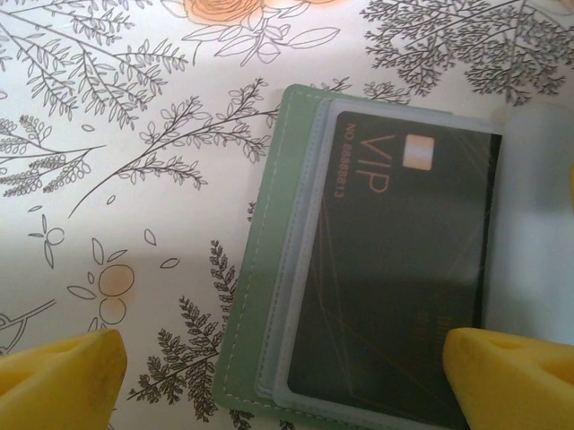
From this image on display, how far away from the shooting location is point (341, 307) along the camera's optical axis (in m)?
0.099

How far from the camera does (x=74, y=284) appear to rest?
0.393ft

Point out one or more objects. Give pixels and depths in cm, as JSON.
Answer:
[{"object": "black card", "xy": [395, 269], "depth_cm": 9.9}, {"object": "card holder", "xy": [260, 288], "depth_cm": 10.6}]

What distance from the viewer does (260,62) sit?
0.451ft

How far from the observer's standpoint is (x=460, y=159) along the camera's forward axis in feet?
0.346

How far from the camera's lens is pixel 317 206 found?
0.107 m

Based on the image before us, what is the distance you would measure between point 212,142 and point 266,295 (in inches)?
2.39

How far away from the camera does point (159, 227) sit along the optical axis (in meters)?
0.122

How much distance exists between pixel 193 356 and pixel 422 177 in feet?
0.294

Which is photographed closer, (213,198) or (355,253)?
(355,253)

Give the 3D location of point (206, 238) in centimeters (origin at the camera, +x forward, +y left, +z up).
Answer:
(11.9, 2.8, -0.8)

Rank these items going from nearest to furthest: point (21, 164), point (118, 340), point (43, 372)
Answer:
point (43, 372)
point (118, 340)
point (21, 164)

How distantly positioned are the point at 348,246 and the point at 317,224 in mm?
12

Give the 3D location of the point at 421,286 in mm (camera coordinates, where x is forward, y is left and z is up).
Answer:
(97, -37, -20)

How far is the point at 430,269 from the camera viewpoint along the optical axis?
0.098 m

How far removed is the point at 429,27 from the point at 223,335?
13.5 cm

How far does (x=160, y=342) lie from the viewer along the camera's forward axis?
0.111 m
